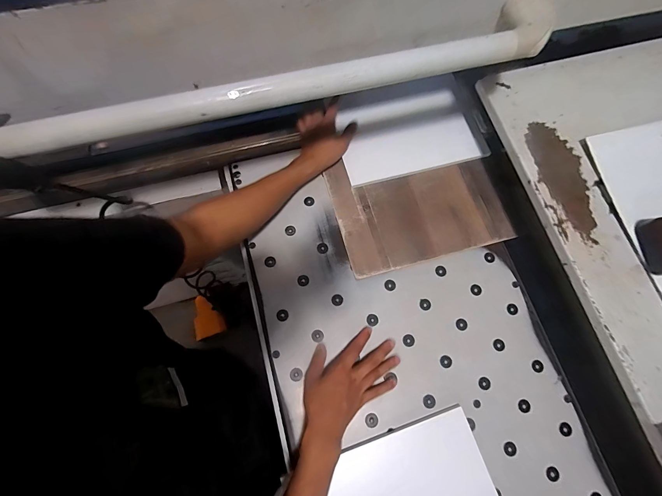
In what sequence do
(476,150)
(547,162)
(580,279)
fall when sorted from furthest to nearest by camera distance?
(476,150)
(547,162)
(580,279)

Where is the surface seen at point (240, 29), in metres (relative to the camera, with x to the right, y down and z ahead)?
(-0.108, -0.261, 0.370)

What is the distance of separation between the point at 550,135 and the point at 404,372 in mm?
468

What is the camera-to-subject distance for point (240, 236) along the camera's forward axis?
1.604 feet

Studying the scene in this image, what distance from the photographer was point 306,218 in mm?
595

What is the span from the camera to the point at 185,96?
0.355 m

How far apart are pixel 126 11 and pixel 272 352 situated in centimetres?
48.1

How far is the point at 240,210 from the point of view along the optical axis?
477mm

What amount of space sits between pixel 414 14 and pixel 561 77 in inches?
13.25

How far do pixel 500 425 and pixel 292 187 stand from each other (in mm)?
527

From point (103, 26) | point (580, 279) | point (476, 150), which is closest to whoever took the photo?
point (103, 26)

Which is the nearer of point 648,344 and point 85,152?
point 648,344

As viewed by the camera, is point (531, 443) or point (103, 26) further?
point (531, 443)

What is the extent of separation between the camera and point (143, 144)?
2.076ft

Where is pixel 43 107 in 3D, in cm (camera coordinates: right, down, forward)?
(-36.2, -17.8, 39.0)

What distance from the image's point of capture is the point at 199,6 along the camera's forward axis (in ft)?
1.080

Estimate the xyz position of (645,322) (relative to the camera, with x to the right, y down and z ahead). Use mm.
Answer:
(443, 105, 436)

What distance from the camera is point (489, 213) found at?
603mm

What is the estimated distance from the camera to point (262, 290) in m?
0.553

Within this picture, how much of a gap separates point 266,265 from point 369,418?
311mm

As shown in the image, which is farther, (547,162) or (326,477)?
(547,162)

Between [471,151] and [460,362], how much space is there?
1.338ft

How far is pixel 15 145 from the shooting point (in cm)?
33.2
